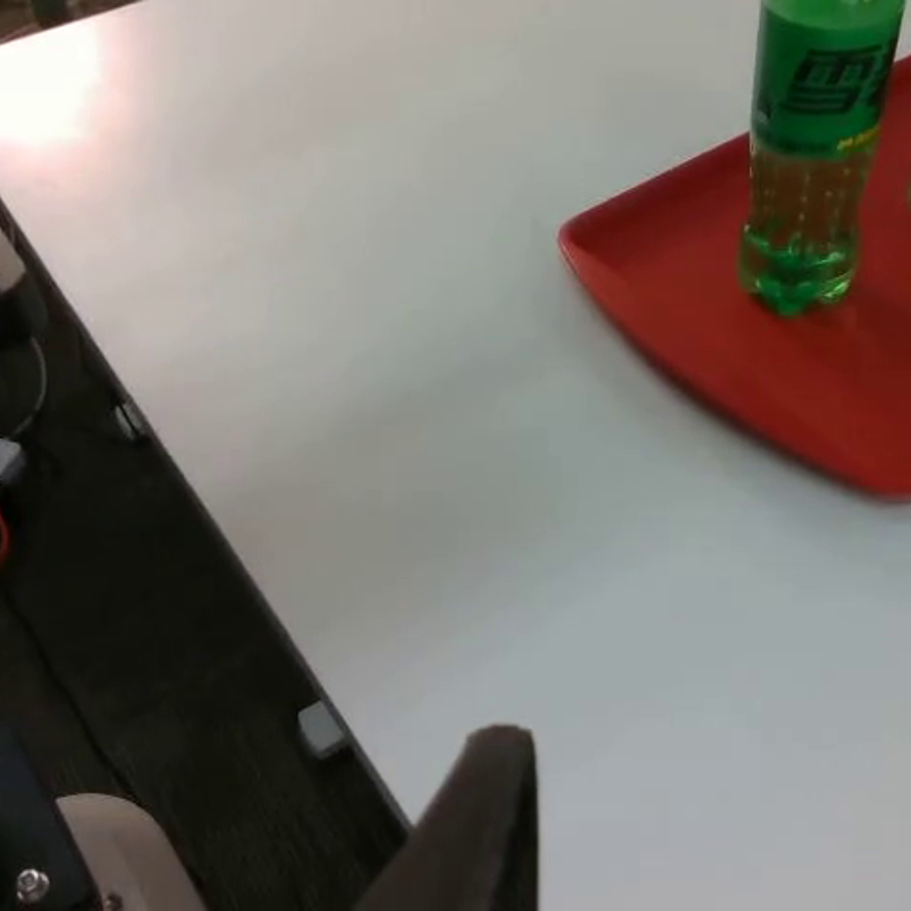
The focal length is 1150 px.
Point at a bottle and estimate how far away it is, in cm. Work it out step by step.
Position in the image: (826, 52)
Edges: (752, 149), (871, 159)
Apparent size = sqrt((871 - 752)**2 + (159 - 149)**2) = 119 px
True size ~ 5.5 cm
Depth = focal length * true size / apparent size = 1150 * 5.5 / 119 = 53.2 cm
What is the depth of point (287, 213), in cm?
68.4
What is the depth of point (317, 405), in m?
0.57
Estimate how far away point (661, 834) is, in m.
0.41
